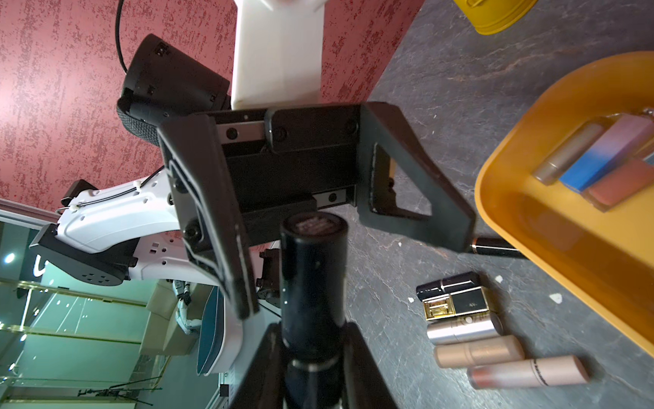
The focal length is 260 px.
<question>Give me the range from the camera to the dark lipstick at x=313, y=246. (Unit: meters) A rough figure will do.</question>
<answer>Roughly 0.07 m.</answer>
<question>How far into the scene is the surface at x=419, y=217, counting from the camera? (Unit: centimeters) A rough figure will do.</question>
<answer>It's roughly 12 cm from the lens.</answer>
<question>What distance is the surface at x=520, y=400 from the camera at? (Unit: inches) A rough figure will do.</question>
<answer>Depth: 10 in.</answer>
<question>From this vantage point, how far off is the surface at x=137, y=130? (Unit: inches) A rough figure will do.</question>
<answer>Around 7 in.</answer>
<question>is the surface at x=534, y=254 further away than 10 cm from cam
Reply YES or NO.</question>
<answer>YES.</answer>
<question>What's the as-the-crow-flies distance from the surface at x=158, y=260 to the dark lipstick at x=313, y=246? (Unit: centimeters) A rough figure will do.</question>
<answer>~39 cm</answer>
